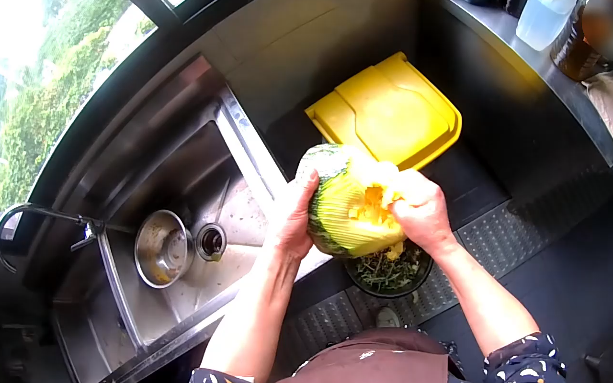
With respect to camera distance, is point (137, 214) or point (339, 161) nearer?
point (339, 161)

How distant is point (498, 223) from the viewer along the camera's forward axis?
1.183m

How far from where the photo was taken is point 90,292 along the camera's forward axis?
1023mm

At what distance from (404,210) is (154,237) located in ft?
2.848

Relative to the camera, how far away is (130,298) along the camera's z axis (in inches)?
28.02

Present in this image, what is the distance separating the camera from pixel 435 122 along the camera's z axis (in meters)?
0.811

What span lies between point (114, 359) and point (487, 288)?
1342 millimetres

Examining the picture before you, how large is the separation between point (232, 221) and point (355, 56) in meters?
0.733

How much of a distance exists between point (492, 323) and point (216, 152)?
85.9 centimetres

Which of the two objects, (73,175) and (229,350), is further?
(73,175)

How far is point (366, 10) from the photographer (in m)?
0.823

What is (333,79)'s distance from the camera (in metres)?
1.094

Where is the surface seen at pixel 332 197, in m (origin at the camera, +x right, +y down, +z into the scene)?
(0.032, 0.007, 0.365)

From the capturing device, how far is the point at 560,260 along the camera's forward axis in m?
1.020

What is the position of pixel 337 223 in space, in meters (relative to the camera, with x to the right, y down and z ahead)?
(0.039, 0.041, 0.369)

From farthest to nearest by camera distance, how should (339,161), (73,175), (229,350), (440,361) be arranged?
(73,175) → (339,161) → (229,350) → (440,361)

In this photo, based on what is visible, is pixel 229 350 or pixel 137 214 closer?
pixel 229 350

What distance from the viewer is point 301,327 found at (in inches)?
49.92

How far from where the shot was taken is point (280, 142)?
1.219 m

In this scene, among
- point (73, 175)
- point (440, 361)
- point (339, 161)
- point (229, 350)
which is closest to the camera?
point (440, 361)

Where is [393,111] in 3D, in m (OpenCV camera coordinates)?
(0.257, -0.252, 0.850)

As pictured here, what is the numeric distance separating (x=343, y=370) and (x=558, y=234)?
1445 millimetres

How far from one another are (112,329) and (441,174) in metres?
1.654
